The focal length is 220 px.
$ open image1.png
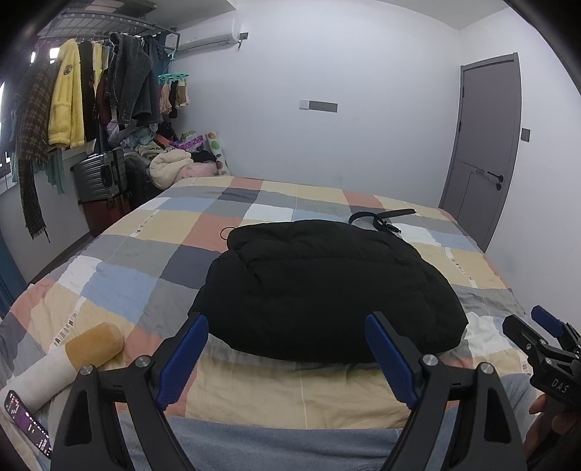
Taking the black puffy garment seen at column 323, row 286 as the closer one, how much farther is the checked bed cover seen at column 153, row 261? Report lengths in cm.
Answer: 24
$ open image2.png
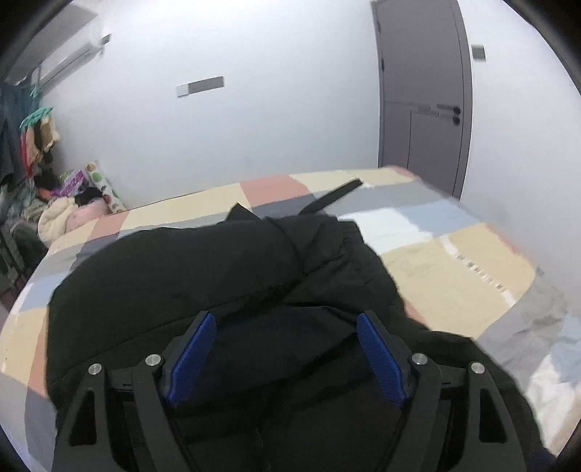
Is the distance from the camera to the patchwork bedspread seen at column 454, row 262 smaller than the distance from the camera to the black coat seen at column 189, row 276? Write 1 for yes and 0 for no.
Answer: 0
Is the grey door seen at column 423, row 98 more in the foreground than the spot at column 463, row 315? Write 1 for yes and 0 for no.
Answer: 0
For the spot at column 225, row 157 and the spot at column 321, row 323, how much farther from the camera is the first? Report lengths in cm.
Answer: 137
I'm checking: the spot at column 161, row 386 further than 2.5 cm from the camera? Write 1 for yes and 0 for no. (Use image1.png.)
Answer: 1
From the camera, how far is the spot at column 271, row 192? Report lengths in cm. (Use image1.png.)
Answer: 112
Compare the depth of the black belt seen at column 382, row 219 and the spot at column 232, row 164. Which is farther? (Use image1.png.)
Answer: spot at column 232, row 164
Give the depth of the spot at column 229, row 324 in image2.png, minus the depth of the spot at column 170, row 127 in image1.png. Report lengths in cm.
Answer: -175
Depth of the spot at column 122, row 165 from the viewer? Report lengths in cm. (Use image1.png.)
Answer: 148
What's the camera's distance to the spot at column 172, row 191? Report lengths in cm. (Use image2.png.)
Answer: 158
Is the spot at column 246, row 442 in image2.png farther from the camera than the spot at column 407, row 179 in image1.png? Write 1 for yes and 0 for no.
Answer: 0
